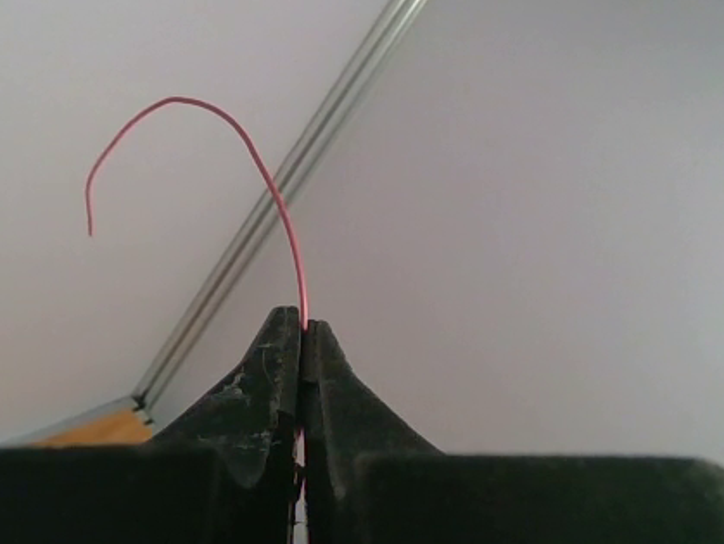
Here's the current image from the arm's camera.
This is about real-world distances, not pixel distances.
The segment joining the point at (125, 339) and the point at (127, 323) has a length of 1.5 in.
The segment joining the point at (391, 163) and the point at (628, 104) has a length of 12.1 in.
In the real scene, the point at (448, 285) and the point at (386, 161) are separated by 7.6 in, point to point.
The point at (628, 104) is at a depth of 33.1 in.
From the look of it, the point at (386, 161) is 37.4 in from the camera.
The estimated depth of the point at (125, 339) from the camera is 37.0 in.
